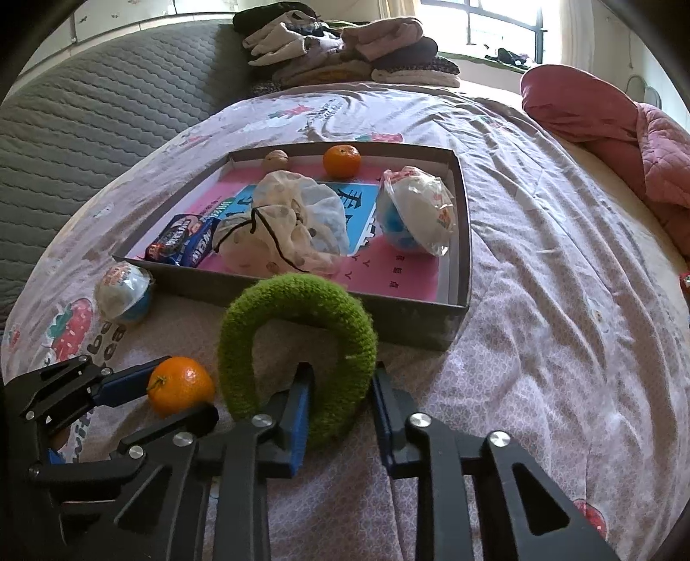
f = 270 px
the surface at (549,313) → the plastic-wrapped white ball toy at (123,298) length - 291 millimeters
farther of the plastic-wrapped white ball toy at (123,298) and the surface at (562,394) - the plastic-wrapped white ball toy at (123,298)
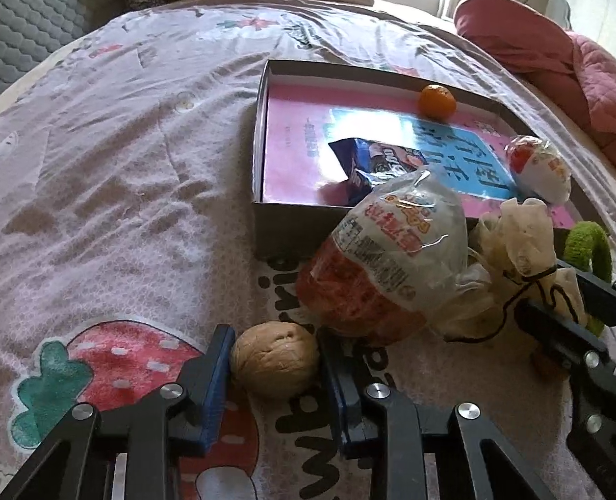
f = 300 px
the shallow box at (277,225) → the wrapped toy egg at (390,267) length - 61 millimeters
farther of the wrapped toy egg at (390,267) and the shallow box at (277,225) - the shallow box
